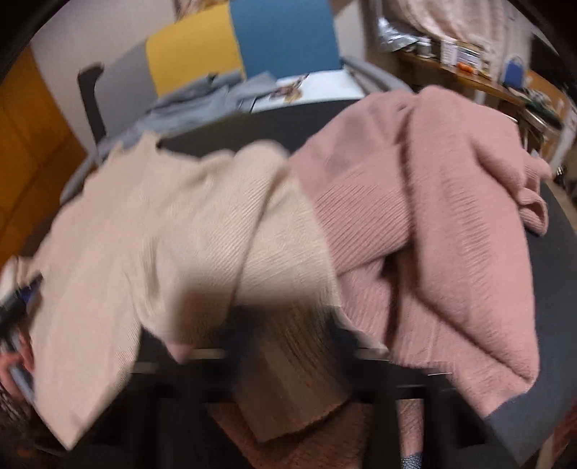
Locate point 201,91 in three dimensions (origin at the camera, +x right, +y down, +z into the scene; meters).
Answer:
(-0.301, -0.572, 0.580)

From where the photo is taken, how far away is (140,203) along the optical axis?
22.6 cm

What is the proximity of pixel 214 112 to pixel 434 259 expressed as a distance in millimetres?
690

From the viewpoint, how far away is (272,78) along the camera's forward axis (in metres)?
0.547

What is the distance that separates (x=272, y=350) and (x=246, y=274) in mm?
40

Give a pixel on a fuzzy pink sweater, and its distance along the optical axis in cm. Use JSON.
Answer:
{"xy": [433, 216], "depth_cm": 9.7}

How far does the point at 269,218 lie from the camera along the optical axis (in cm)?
11.8

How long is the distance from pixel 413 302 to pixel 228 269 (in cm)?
9.6

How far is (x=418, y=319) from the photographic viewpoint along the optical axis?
0.098 meters

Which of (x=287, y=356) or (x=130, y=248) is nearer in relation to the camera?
(x=287, y=356)

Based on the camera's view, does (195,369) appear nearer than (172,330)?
Yes

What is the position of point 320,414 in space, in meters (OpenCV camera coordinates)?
(0.016, 0.077, 0.085)

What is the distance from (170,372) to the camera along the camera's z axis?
61 mm

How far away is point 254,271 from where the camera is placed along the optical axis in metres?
0.108

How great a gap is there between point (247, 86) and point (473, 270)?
0.751 metres

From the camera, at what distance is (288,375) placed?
3.70 inches

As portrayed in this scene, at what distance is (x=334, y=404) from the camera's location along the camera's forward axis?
8.6cm

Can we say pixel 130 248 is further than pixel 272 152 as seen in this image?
Yes
